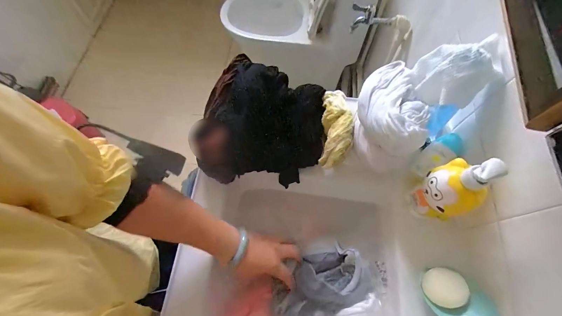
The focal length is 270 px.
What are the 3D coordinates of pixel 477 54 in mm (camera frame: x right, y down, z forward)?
(287, -152, 388)

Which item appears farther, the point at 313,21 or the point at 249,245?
the point at 313,21

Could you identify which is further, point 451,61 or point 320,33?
point 320,33

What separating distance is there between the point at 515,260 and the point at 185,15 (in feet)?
4.866

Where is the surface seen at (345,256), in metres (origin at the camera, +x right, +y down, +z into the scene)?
(0.123, 0.188, 0.503)

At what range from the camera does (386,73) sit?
48.0 centimetres

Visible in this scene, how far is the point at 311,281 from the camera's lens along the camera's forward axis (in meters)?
0.490

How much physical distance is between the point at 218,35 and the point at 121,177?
117.7cm

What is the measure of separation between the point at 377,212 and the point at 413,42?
0.585 m

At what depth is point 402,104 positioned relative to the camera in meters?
0.440

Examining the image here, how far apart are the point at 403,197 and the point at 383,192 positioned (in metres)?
0.037

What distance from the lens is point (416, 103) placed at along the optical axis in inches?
16.98

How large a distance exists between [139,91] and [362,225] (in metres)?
1.660

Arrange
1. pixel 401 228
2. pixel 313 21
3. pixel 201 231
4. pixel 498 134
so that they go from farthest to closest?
pixel 313 21, pixel 401 228, pixel 498 134, pixel 201 231

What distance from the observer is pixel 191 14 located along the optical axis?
50.17 inches

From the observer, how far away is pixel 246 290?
490 millimetres

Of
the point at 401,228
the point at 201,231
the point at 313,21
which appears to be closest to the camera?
the point at 201,231

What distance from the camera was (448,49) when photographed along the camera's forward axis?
0.415 meters

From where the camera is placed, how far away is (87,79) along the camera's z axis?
5.350 feet

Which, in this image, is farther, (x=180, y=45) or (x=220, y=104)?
(x=180, y=45)

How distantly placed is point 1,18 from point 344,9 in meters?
1.585

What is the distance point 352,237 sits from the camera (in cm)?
53.6

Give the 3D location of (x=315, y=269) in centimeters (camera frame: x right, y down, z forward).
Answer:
(6.5, 21.4, 50.7)
